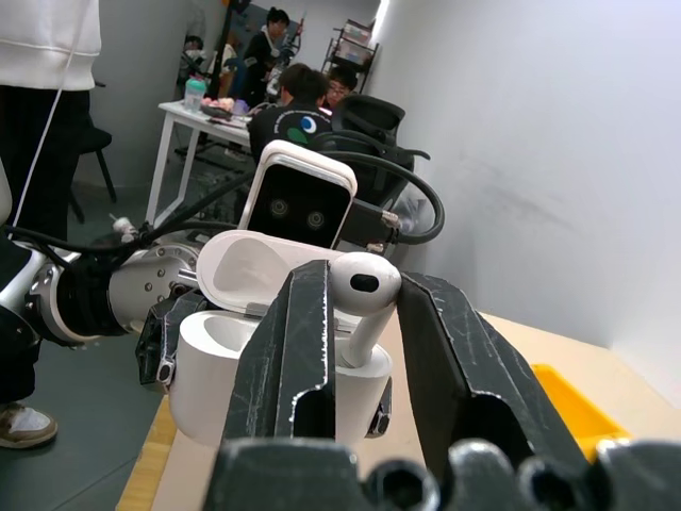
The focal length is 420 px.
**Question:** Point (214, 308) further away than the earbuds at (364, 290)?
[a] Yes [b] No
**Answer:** a

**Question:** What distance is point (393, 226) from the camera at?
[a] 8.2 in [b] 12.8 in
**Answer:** a

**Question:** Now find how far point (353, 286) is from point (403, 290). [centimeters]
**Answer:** 1.2 cm.

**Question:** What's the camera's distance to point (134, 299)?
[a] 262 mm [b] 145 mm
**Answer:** a

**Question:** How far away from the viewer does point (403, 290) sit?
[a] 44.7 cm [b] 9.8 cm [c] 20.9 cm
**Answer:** b

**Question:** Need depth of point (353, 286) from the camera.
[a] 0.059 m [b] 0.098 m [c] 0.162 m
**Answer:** b

